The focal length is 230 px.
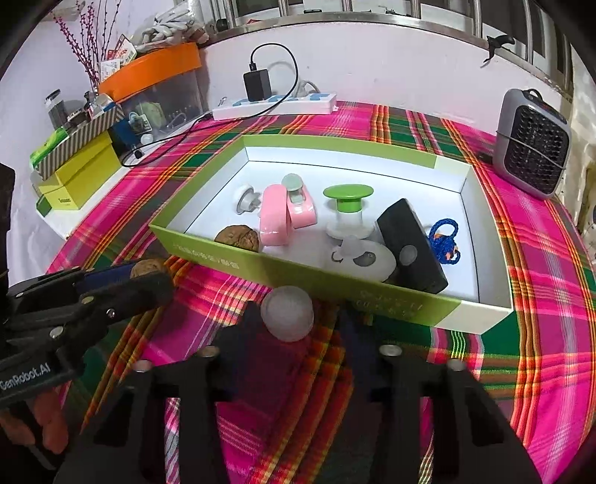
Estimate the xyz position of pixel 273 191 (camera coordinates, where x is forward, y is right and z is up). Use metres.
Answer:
(0.166, -0.017, 0.043)

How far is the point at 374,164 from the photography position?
198mm

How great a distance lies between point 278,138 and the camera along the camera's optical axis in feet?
0.708

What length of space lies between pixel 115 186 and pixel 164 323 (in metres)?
0.329

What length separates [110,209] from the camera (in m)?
0.249

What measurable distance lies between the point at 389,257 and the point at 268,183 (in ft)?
0.468

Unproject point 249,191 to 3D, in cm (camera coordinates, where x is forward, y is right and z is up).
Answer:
(17.9, -3.8, 4.7)

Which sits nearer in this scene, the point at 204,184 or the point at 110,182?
the point at 204,184

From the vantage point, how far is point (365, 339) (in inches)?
3.39

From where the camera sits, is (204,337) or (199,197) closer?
(204,337)

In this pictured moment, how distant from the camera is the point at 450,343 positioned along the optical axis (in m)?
0.102

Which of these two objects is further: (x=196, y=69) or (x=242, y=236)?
(x=196, y=69)

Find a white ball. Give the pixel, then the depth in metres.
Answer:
[287, 313], 0.112 metres

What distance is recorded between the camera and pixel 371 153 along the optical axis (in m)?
0.191

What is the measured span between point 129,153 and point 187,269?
41.9 cm

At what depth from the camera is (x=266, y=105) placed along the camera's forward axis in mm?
370

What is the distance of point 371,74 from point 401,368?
1.673ft

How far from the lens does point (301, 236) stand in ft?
0.547
